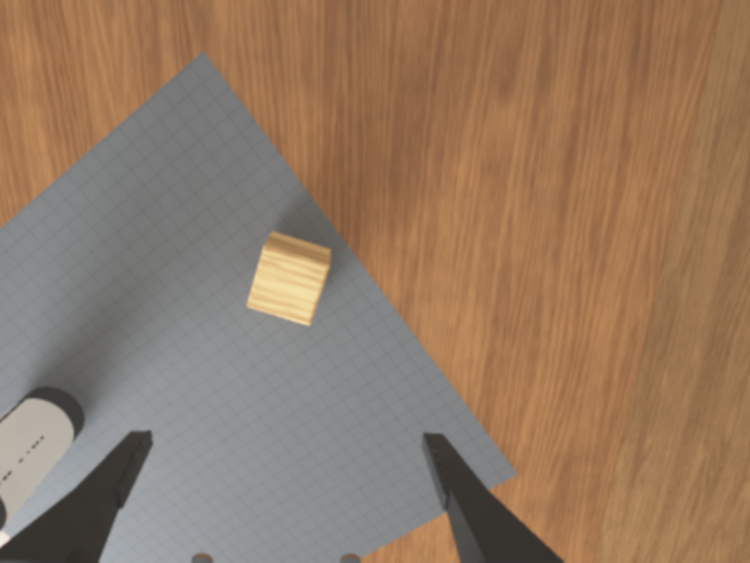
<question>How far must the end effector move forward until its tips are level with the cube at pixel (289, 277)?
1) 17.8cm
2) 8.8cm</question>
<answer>2</answer>
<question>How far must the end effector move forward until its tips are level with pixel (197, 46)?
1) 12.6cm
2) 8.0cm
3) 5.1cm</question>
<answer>1</answer>
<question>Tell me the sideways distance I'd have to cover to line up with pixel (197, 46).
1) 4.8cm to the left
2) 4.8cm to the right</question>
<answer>1</answer>
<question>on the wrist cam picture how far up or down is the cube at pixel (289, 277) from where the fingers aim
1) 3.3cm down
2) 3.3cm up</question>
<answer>2</answer>
